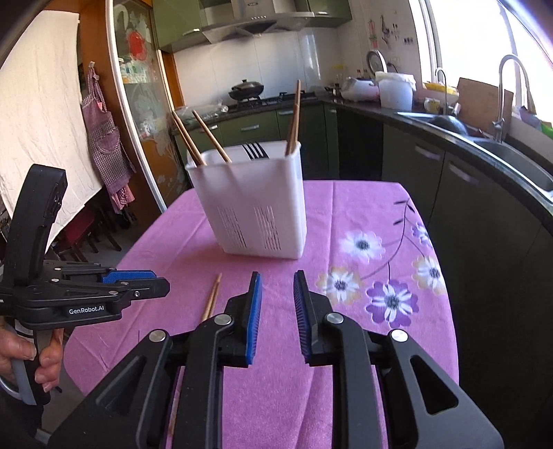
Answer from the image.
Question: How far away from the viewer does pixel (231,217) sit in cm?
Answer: 28.3

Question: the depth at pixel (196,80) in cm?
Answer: 167.1

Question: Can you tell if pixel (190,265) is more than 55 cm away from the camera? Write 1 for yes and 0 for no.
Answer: 0

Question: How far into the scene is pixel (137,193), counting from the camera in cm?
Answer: 123.0

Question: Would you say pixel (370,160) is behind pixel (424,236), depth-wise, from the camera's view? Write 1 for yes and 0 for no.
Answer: 1

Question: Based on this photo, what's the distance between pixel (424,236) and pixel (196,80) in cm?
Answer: 229.3

